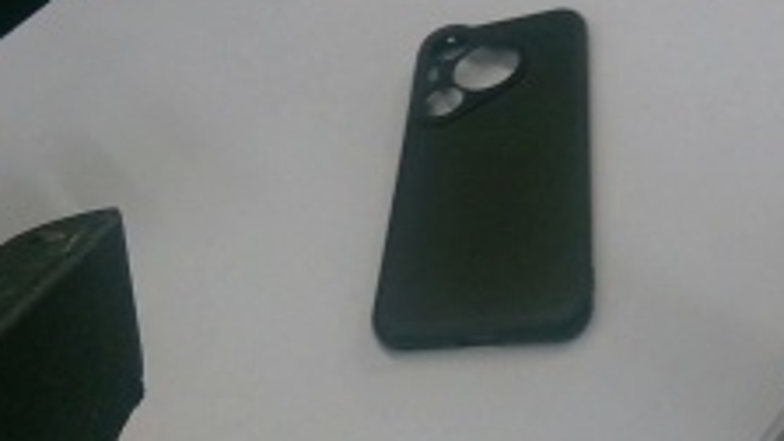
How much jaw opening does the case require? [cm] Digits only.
7.6
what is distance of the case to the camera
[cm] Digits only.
28.9
